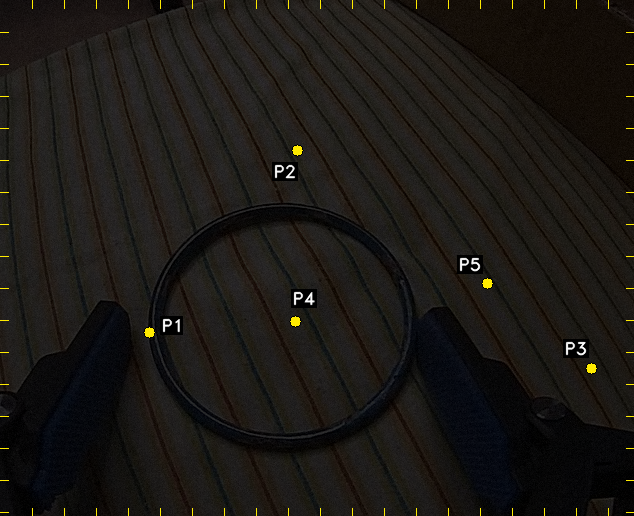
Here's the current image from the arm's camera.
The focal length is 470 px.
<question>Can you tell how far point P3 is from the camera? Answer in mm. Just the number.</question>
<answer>125</answer>
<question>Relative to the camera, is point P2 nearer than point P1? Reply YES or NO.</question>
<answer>NO</answer>
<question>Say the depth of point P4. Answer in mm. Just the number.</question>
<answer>125</answer>
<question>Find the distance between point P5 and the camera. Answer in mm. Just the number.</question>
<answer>136</answer>
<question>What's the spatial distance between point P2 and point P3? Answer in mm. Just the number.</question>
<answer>119</answer>
